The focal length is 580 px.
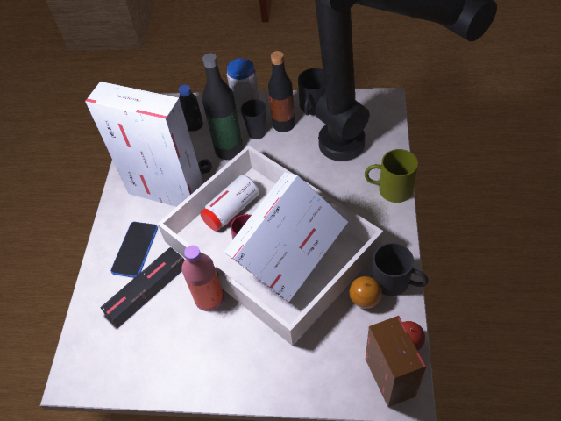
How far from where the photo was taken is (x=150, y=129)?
1.203 meters

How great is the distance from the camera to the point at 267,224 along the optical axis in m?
1.156

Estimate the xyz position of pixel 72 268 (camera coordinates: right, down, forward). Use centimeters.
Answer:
(-86.3, 24.2, 239.0)

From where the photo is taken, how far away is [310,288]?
4.154ft

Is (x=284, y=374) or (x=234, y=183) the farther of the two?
(x=234, y=183)

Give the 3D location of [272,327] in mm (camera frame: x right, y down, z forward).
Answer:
(-17, 242, 1211)

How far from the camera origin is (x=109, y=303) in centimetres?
124.3

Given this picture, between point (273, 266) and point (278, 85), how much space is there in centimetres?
48.4

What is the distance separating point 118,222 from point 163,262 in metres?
0.200

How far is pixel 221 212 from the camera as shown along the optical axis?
133.3cm

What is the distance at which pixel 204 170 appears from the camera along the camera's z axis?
1.476 m

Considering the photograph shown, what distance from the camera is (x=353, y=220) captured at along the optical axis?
1294mm

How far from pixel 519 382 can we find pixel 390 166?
1.058 m

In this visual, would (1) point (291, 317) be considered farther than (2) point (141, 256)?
No

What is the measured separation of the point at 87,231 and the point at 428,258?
1.426 meters

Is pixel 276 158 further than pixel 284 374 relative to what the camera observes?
Yes

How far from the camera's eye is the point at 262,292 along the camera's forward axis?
4.164 ft
